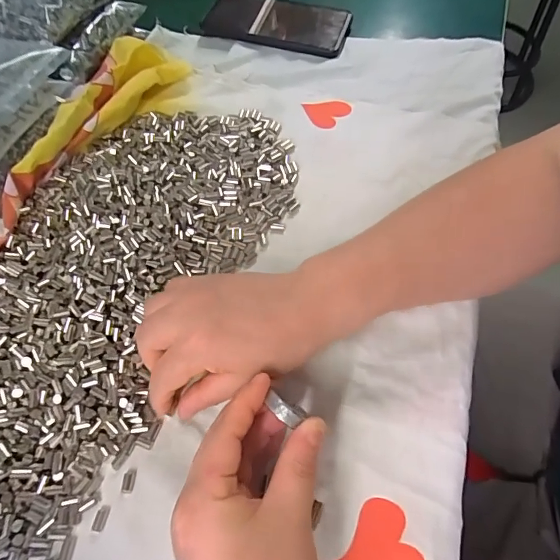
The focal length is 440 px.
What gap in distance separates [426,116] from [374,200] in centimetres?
11.2

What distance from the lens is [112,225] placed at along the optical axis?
34.7cm

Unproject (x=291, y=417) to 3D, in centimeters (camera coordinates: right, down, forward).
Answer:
(0.6, 7.1, 23.5)

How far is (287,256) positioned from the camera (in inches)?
13.79

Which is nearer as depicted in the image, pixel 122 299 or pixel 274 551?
pixel 274 551

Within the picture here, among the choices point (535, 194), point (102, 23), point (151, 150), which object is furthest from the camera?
point (102, 23)

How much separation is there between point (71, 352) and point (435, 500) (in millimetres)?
246

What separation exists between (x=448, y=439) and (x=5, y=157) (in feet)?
1.306

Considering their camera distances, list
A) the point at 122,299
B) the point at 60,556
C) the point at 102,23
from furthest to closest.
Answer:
the point at 102,23, the point at 122,299, the point at 60,556

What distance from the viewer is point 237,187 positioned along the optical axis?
14.90 inches

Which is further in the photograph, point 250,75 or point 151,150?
point 250,75

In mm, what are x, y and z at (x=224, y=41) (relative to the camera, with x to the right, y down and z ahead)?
(-65, -278, 494)

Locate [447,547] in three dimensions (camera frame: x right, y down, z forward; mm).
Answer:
(92, 146, 253)

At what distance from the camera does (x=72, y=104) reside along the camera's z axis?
374 mm

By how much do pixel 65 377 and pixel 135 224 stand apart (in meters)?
0.128

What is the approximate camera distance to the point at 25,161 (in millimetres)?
352

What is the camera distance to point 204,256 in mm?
345

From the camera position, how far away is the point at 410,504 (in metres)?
0.261

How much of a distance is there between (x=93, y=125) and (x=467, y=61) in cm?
38.4

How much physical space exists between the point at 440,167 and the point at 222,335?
258 millimetres

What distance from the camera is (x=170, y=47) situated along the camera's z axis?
1.605ft

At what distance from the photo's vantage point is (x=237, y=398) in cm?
23.8

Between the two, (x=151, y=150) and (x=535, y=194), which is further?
(x=151, y=150)
